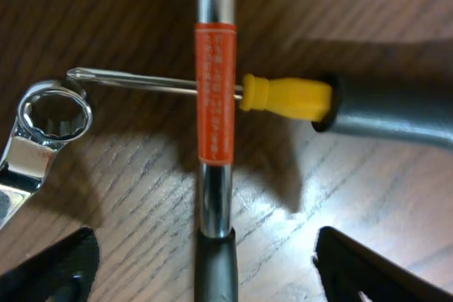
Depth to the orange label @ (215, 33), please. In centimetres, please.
Approximately 6.7 cm

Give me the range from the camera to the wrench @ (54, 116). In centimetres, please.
Approximately 8.1 cm

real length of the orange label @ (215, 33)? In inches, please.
Approximately 1.5 in

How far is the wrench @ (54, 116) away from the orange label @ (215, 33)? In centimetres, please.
Approximately 5.3 cm

